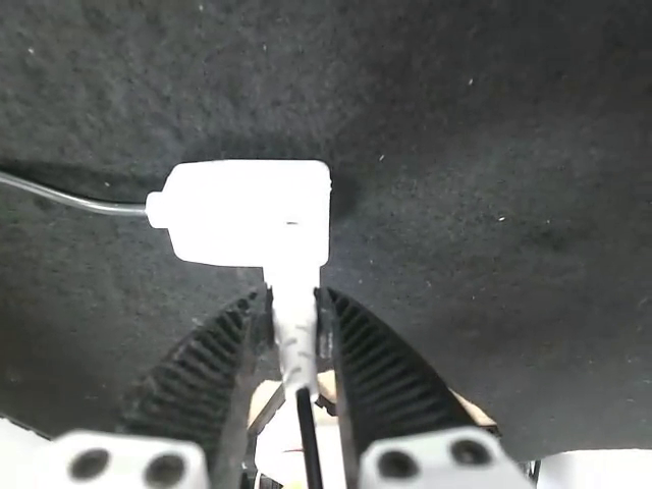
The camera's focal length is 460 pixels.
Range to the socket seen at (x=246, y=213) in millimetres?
138mm
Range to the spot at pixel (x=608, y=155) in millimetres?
140mm
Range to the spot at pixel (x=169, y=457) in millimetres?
75mm
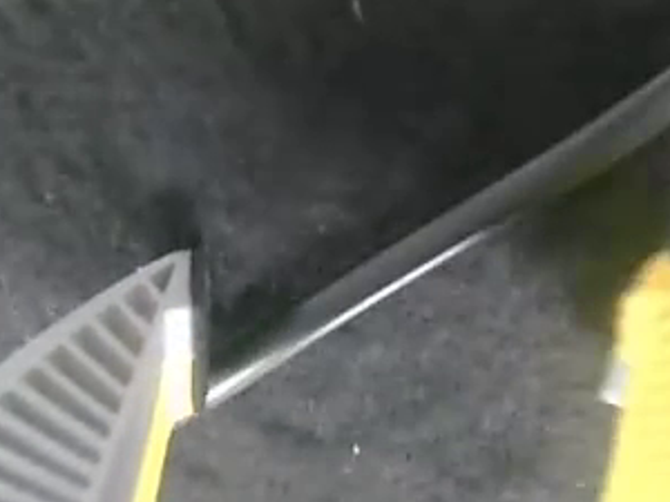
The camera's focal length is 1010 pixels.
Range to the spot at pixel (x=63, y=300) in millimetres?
118mm
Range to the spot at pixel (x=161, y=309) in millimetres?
114mm
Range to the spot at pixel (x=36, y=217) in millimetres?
113mm
